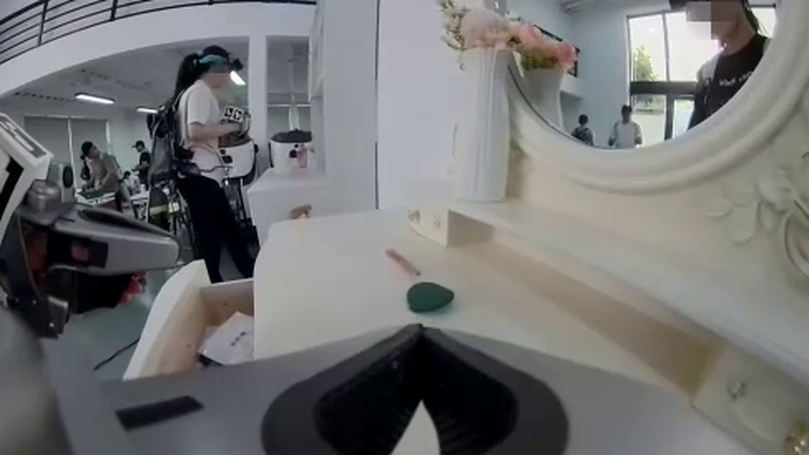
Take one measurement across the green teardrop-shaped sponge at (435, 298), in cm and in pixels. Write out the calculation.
Physical size ≈ 5.2 cm
Edge pixels: (407, 298), (452, 298)
Apparent size = 452 - 407 = 45 px
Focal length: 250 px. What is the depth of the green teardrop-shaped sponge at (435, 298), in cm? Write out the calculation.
Depth = focal length × physical size / apparent size = 250 × 5.2 / 45 = 28.9 cm
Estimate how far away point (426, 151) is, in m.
0.742
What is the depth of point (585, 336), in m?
0.217
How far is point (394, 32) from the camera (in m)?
0.874
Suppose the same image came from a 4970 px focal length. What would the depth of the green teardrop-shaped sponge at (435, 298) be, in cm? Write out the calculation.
Depth = focal length × physical size / apparent size = 4970 × 5.2 / 45 = 574.3 cm
